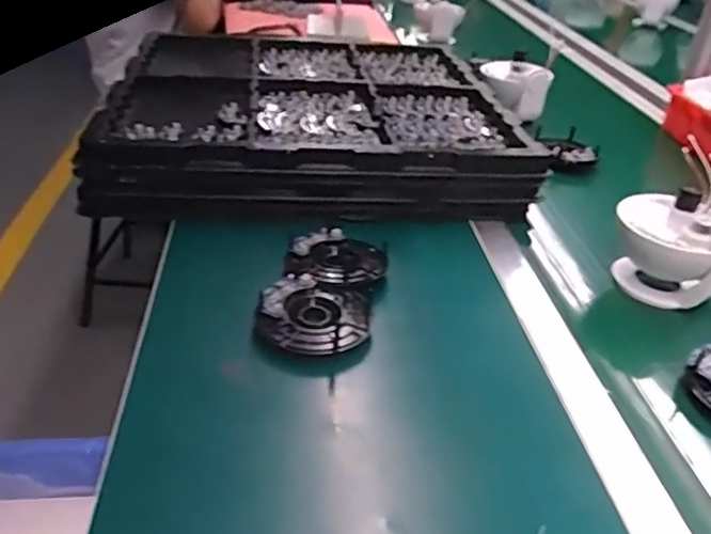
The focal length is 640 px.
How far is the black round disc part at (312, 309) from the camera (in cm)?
57.2
